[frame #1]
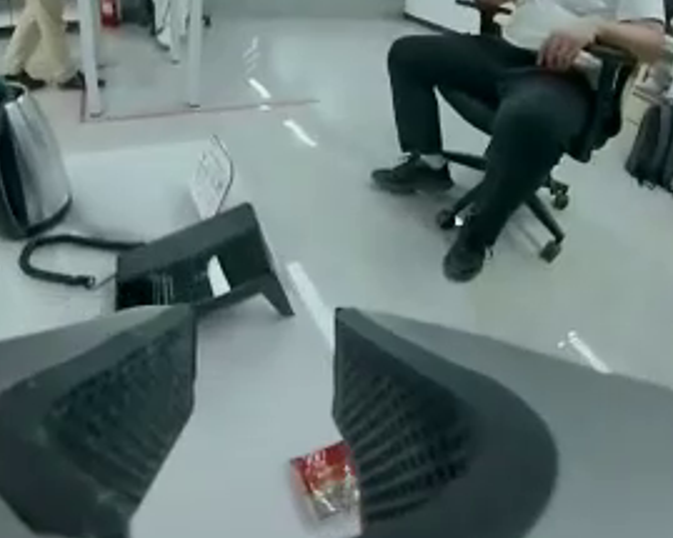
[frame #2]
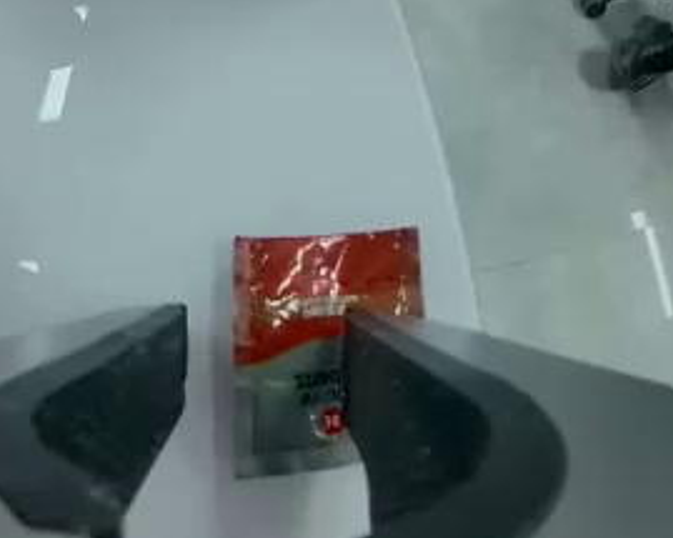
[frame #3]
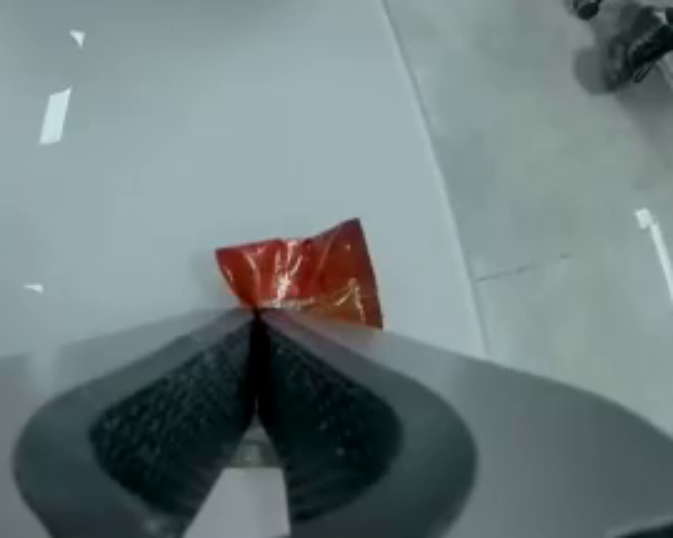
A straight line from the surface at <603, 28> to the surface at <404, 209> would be 1092 millimetres long.
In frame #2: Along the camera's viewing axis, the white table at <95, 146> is 124 millimetres out.
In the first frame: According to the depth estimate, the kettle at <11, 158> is 364 millimetres from the camera.
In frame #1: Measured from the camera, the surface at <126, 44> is 2185 millimetres away.
